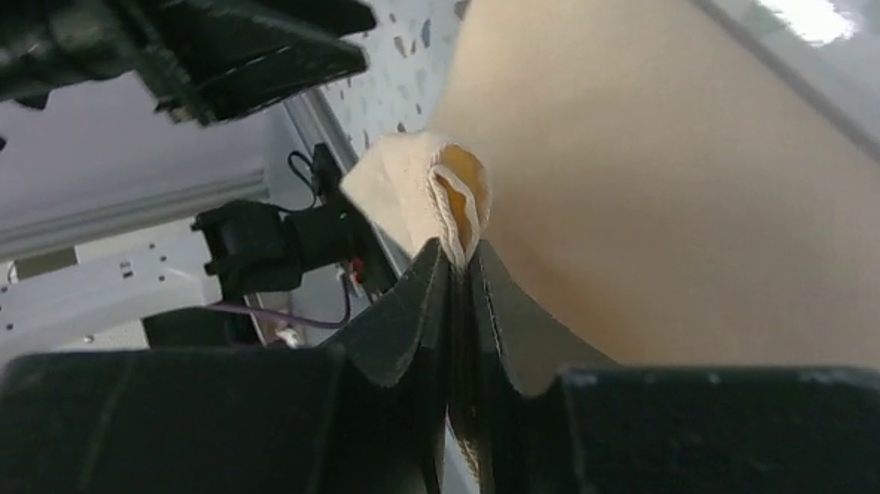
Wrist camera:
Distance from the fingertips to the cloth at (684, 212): 10.3 cm.
